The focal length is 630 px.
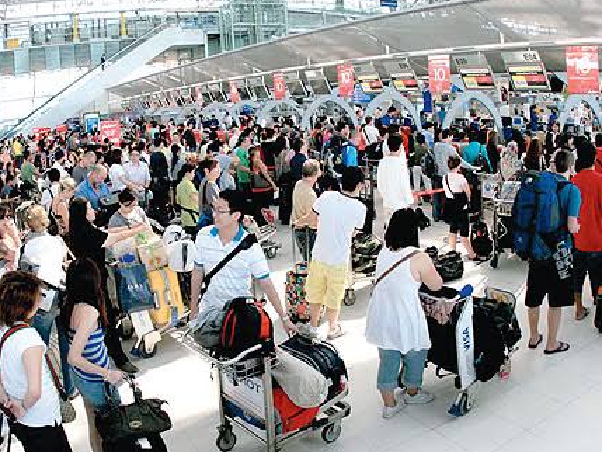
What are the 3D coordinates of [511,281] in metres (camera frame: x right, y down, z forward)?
(2.57, 0.68, 7.88)

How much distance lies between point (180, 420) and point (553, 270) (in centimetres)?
339

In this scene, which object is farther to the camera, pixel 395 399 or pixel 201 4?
pixel 201 4

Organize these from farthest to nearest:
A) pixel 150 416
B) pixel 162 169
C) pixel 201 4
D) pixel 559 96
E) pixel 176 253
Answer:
1. pixel 201 4
2. pixel 559 96
3. pixel 162 169
4. pixel 176 253
5. pixel 150 416

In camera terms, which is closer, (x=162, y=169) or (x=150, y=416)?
(x=150, y=416)

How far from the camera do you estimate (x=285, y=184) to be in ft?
36.0

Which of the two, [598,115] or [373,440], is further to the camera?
[598,115]

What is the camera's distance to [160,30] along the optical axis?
3428 centimetres

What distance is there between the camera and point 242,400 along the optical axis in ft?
14.0

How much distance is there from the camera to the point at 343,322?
6818mm

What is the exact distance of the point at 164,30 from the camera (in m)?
34.2

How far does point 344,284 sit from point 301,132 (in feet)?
37.2

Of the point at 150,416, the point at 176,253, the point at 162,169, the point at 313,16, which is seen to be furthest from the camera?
the point at 313,16

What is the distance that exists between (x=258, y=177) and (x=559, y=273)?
5.62m

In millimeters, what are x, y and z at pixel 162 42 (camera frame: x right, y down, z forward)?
(-7594, -10010, 33820)

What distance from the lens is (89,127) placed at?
26146mm

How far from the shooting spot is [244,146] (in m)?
11.2

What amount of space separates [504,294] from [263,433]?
2466 millimetres

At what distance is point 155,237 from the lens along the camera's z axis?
6.23 meters

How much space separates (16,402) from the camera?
10.4ft

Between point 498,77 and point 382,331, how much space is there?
36.2 feet

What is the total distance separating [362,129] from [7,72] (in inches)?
1085

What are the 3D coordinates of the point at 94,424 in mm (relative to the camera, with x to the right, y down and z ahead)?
(-1296, 1248, 3862)
